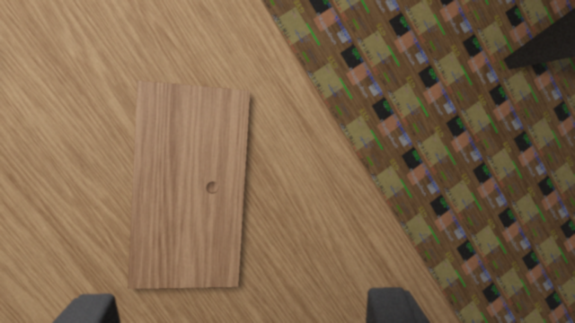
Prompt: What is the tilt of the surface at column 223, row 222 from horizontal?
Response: 0°

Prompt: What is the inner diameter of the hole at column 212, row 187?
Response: 0.013 meters

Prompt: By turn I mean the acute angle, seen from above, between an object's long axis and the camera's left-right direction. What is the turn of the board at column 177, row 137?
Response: 86°

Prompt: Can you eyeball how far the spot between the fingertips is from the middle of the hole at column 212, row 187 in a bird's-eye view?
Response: 0.012 meters

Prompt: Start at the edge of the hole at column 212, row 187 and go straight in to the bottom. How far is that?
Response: 0.008 meters

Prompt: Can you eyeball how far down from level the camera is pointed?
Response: 76°

